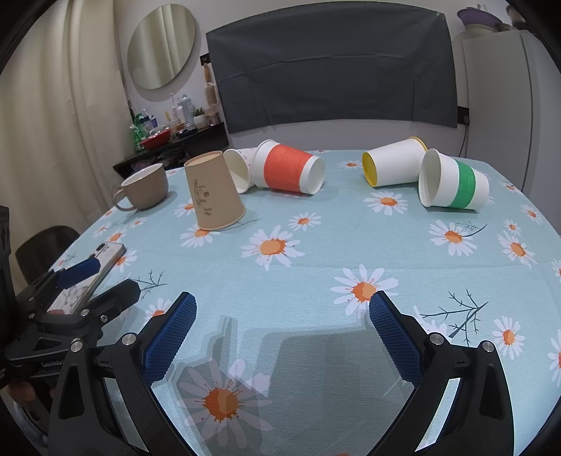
(1) From where the camera sits, does the white cup seen at (x=238, y=169) lie nearer than point (x=238, y=274)?
Solution: No
(2) In terms of distance from the camera, does point (x=400, y=339) exceed point (x=249, y=184)?
Solution: No
(3) How far away from the viewer does point (x=284, y=146) sit? (Unit: millimetres) Leave out the unit.
Solution: 291
(4) How much distance separates the camera from point (x=310, y=373)? (Unit: millimetres) Leave out the unit.
Solution: 113
(5) Check if point (x=224, y=87) is closer to camera than point (x=366, y=192).
Solution: No
(6) Say how far point (x=400, y=339) is from the white cup seen at (x=238, y=169). (Unit: millimetres) Leave out the unit.
Solution: 313
